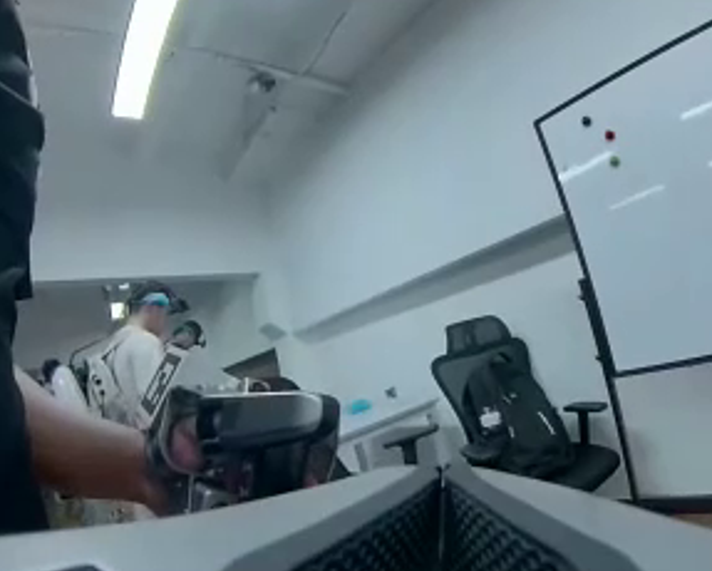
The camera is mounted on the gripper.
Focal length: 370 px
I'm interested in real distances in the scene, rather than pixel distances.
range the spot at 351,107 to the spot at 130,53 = 1.5 metres
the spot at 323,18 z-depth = 2.1 metres
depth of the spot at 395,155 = 2.4 metres
